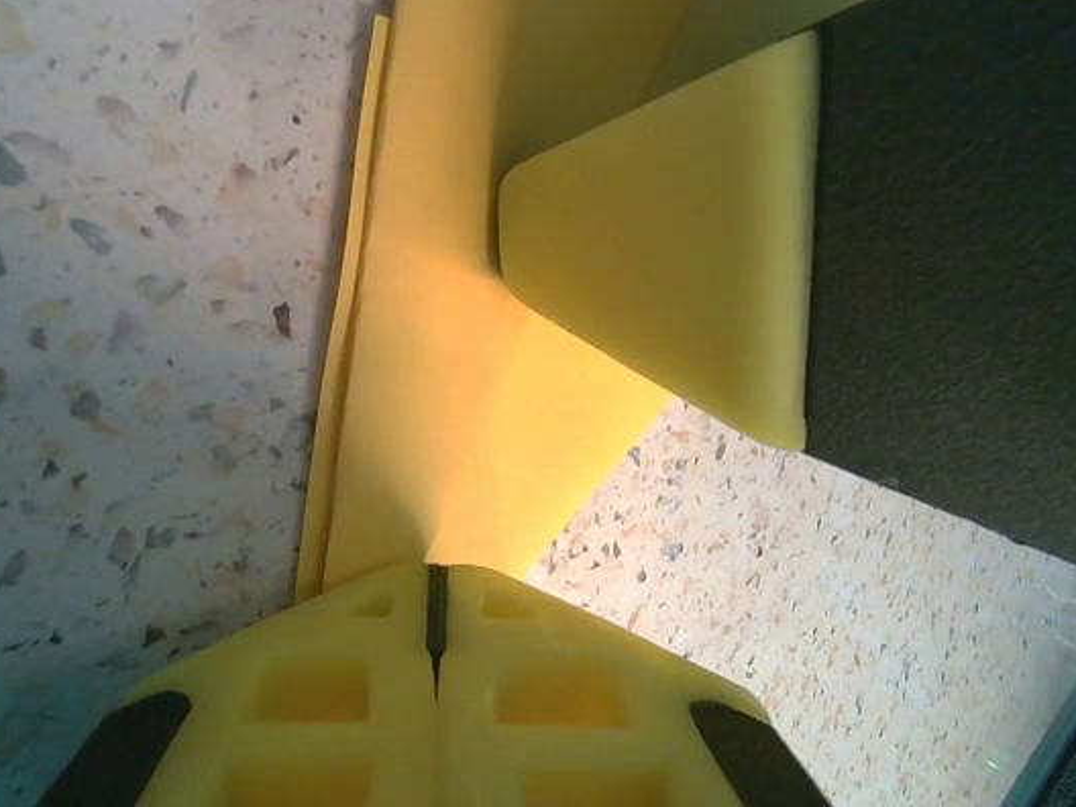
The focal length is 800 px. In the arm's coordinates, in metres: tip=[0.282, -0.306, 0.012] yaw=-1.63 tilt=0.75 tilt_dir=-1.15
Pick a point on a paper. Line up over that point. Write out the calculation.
Paper: pixel (459, 382)
Where the gripper would land: (418, 595)
Error right in the image ~ 0.006 m
Error up in the image ~ 0.025 m
Image right, in the arm's axes = (cos(yaw), sin(yaw)) = (cos(-1.63), sin(-1.63)) = (-0.059, -0.998)
Image up, in the arm's axes = (-sin(yaw), cos(yaw)) = (0.998, -0.059)
Move = error right * image right + error up * image up = 0.006 * (-0.059, -0.998) + 0.025 * (0.998, -0.059) = (0.025, -0.007) m
New position = tip + move = (0.282, -0.306) + (0.025, -0.007) = (0.307, -0.313) m
Length of the move = sqrt(0.025**2 + (-0.007)**2) = 0.026 m
Lined up to begin with (within 0.02 m)? 0.026 >= 0.02, so no
